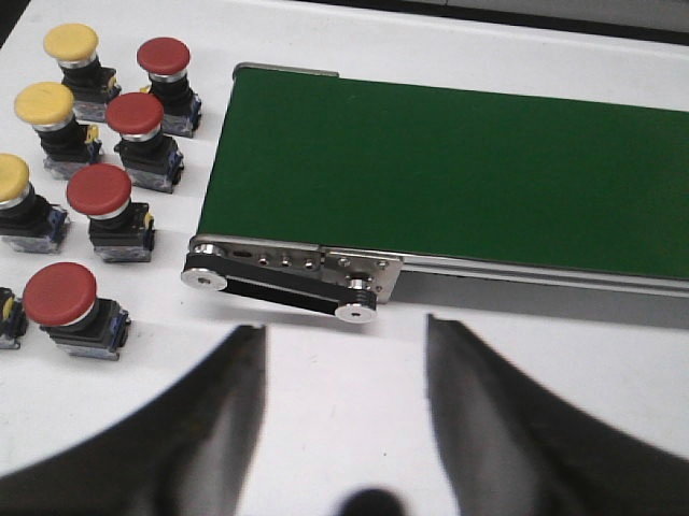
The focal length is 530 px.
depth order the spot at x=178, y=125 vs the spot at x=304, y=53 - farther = spot at x=304, y=53
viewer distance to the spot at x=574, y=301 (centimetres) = 40
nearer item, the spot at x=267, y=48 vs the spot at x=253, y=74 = spot at x=253, y=74
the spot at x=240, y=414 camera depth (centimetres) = 10
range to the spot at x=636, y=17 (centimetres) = 55
